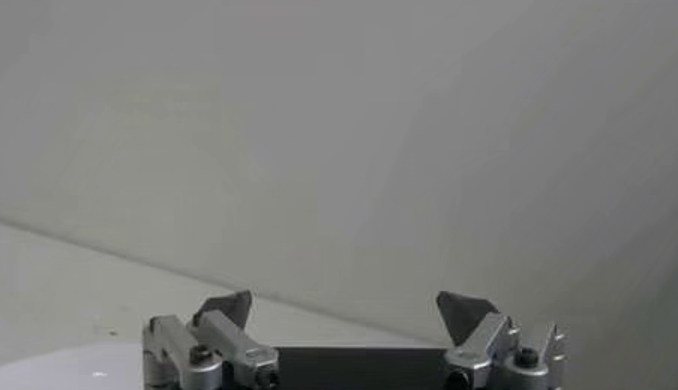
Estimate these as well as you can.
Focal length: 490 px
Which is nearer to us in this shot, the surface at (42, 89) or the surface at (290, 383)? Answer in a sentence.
The surface at (290, 383) is closest.
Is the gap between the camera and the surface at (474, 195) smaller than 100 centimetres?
yes
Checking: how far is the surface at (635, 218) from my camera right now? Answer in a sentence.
I'd say 51.1 centimetres.
